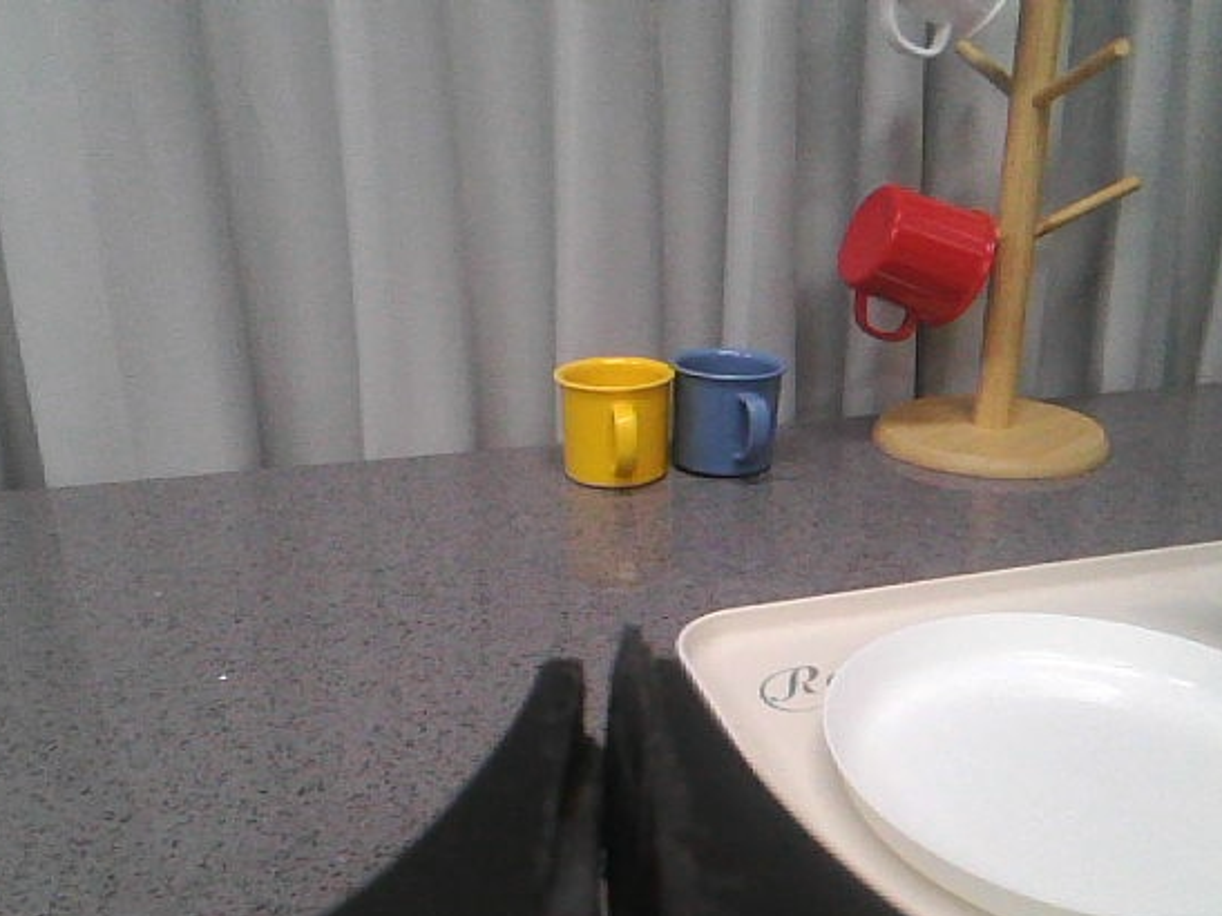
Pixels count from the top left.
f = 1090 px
Question: If the hand sits mid-frame, which side of it, left or right, has more room to spare because of the round white plate seen at (1113, 783)?
[A] right
[B] left
Answer: B

Question: If the round white plate seen at (1113, 783) were slid sideways to the nearer side edge of the photo, which edge would it reach, right or left?
[A] right
[B] left
Answer: A

